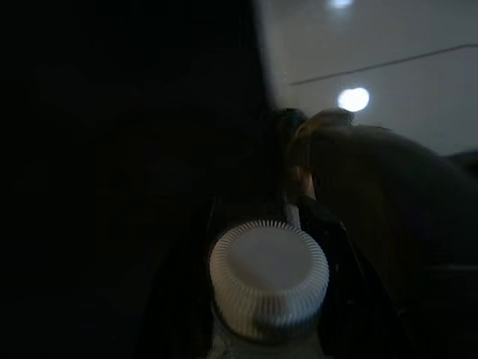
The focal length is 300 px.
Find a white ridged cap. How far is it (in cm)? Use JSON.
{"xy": [269, 268], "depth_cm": 6.8}
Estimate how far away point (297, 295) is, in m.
0.064
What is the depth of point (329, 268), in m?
0.076
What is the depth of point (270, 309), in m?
0.063
